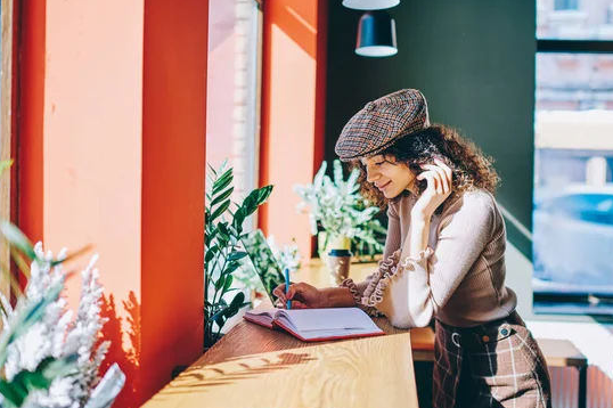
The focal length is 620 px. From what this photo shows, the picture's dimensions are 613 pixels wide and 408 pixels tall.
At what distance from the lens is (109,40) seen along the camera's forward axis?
136 cm

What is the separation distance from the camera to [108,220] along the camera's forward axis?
138 cm

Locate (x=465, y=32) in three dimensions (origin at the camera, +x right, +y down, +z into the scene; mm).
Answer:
(1109, -1197, 4335)

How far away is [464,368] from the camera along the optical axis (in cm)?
188

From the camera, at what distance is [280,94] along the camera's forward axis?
3917 millimetres

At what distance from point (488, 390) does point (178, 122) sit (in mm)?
1169

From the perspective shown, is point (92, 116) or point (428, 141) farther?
point (428, 141)

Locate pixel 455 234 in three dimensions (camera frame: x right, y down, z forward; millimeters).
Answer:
(399, 81, 1674)

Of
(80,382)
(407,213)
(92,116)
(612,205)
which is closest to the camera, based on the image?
(80,382)

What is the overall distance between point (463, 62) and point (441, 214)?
2.83 meters

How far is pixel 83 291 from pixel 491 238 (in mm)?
1127

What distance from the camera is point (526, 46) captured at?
4.29 m

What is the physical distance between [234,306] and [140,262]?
60 cm

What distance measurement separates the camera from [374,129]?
1.75m

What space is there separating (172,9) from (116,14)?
196 mm

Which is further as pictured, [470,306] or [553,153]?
[553,153]

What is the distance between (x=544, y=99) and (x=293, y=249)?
2.40 m

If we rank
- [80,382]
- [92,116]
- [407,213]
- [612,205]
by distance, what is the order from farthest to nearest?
[612,205]
[407,213]
[92,116]
[80,382]

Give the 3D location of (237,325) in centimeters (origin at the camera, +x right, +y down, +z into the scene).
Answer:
(-21, 37, 188)

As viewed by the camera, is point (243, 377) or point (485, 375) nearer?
point (243, 377)

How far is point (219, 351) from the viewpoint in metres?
1.60

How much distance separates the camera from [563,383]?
3750 millimetres

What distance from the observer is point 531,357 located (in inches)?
71.2
